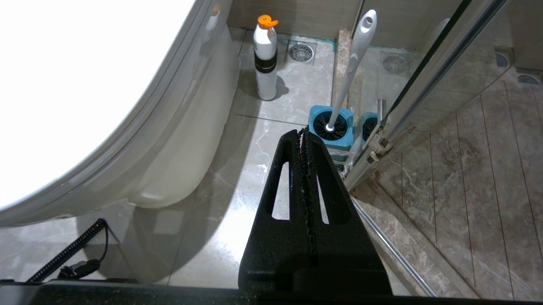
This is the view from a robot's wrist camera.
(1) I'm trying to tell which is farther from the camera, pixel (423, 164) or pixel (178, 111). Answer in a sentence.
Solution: Pixel (423, 164) is more distant.
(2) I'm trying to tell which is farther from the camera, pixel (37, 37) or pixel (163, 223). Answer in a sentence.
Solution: Pixel (163, 223) is more distant.
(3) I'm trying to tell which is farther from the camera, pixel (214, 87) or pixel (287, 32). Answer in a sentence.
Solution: Pixel (287, 32) is more distant.
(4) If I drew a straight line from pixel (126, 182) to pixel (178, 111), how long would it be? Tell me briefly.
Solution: Somewhere around 13.1cm.
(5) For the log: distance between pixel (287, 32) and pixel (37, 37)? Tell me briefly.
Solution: About 73.6cm, straight-line.
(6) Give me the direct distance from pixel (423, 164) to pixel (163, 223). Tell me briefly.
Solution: About 68.0cm apart.
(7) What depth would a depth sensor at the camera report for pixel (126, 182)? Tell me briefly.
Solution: Roughly 40.8cm.
